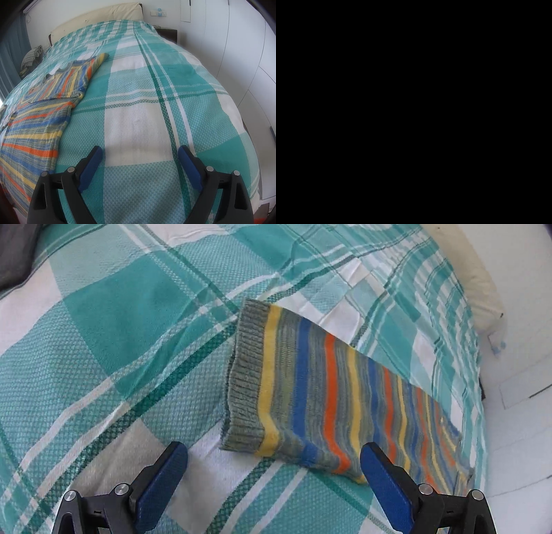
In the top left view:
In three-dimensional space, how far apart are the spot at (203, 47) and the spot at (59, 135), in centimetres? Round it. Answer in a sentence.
The actual distance between the spot at (203, 47) and the spot at (59, 135) is close to 141 centimetres.

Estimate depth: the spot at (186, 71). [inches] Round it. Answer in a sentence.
Looking through the camera, the spot at (186, 71) is about 7 inches away.

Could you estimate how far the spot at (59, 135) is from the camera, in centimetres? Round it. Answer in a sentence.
The spot at (59, 135) has a depth from the camera of 11 centimetres.

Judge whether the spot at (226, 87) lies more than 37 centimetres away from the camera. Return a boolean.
true

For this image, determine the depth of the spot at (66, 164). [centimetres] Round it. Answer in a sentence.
The spot at (66, 164) lies at roughly 9 centimetres from the camera.

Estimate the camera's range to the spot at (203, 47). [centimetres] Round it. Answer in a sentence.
In this image, the depth of the spot at (203, 47) is roughly 90 centimetres.

